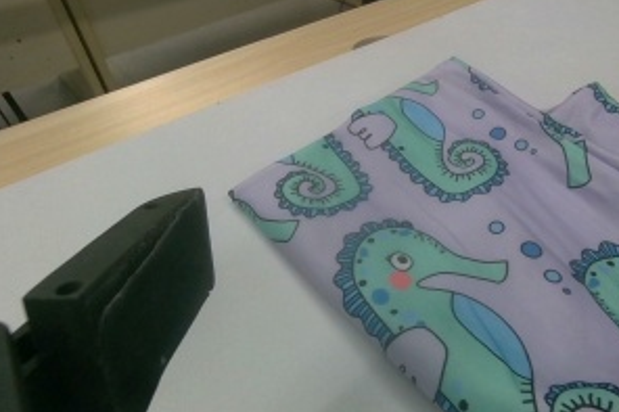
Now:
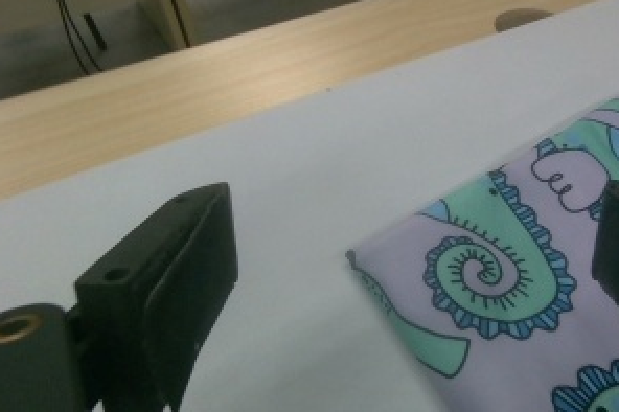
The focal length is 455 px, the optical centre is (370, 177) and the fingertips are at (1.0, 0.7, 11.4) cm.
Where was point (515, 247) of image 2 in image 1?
[336, 174]
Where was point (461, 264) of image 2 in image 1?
[298, 184]
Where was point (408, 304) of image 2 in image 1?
[264, 209]
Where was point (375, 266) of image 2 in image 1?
[246, 194]
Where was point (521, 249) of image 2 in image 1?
[340, 174]
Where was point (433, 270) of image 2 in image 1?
[280, 190]
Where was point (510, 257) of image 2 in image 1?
[332, 179]
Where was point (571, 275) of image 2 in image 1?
[370, 184]
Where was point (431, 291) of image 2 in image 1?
[278, 200]
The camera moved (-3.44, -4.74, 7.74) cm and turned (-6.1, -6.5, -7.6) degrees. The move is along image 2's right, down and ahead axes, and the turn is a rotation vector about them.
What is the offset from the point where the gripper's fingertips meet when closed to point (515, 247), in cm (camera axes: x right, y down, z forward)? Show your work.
Match in image 1: (336, 174)
Lens distortion: small
With the camera's turn undone = (336, 174) rotated by (6.1, 6.5, 7.6) degrees = (391, 124)
Parallax in x = 391 - 515 = -124 px
Pixels from centre = 391 - 370 = 21 px
Depth = (focal length * move right - pixels from centre * move ahead) / parallax = (455 * (-3.44) - 21 * 7.74) / (-124) = (-1565.2 - 162.54) / (-124) = -1727.74 / (-124) = 13.9 cm
Right of the camera = (x - centre x) * depth / focal length = (515 - 370) * 13.9 / 455 = 4.4 cm
Down from the camera = (y - centre y) * depth / focal length = (247 - 177) * 13.9 / 455 = 2.1 cm
From the fingertips = (right, down, depth) - fingertips = (4.4, 2.1, 13.9) - (1.0, 0.7, 11.4) = (3.4, 1.4, 2.5) cm
Would closing now pinch that exact spot? no
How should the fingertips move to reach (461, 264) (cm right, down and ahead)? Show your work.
Match in image 1: (298, 184)
Lens distortion: small
With the camera's turn undone = (298, 184) rotated by (6.1, 6.5, 7.6) degrees = (353, 130)
Parallax in y = 130 - 264 = -134 px
Pixels from centre = 130 - 177 = -47 px
Depth = (focal length * move down - pixels from centre * move ahead) / parallax = (455 * (-4.74) - (-47) * 7.74) / (-134) = (-2156.7 - (-363.78)) / (-134) = -1792.92 / (-134) = 13.4 cm
Right of the camera = (x - centre x) * depth / focal length = (461 - 370) * 13.4 / 455 = 2.7 cm
Down from the camera = (y - centre y) * depth / focal length = (264 - 177) * 13.4 / 455 = 2.6 cm
From the fingertips = (right, down, depth) - fingertips = (2.7, 2.6, 13.4) - (1.0, 0.7, 11.4) = (1.7, 1.9, 2.0) cm
Would closing now pinch that exact spot? no
